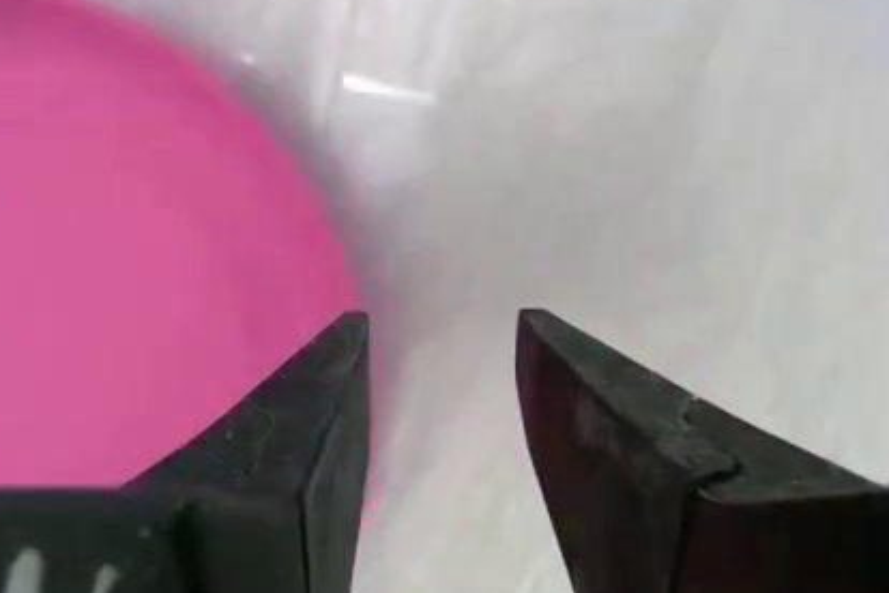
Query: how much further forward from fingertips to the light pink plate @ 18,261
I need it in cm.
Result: 7.9 centimeters ahead.
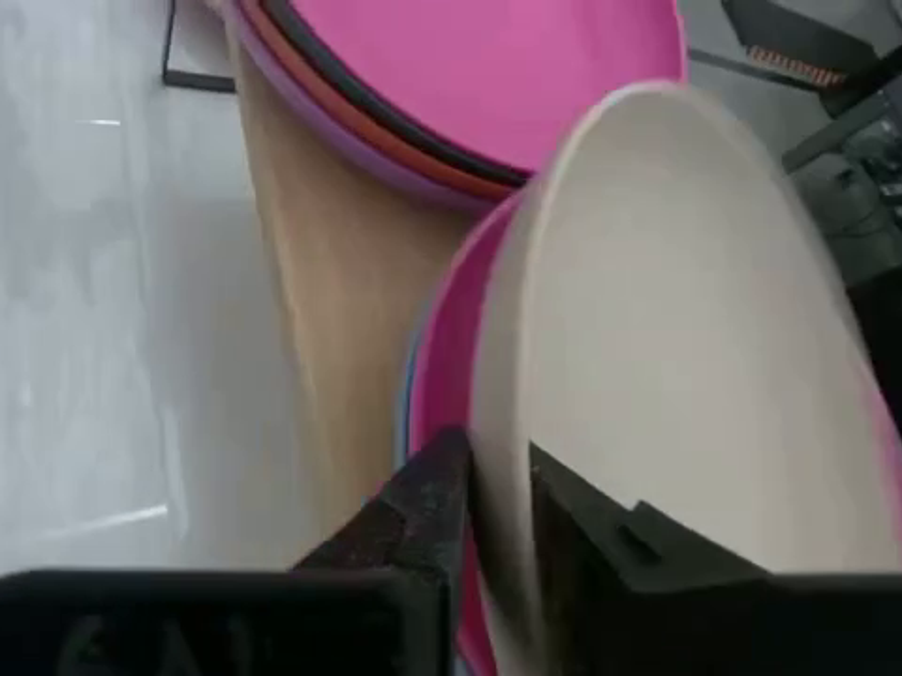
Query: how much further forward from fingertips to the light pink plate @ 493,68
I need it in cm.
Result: 13.9 centimeters ahead.
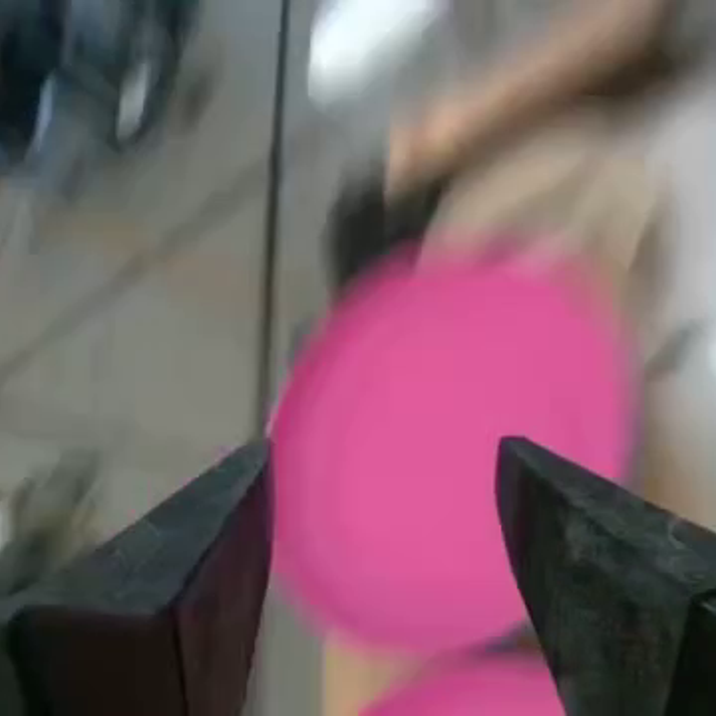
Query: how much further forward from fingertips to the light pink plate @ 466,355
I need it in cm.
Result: 18.0 centimeters ahead.
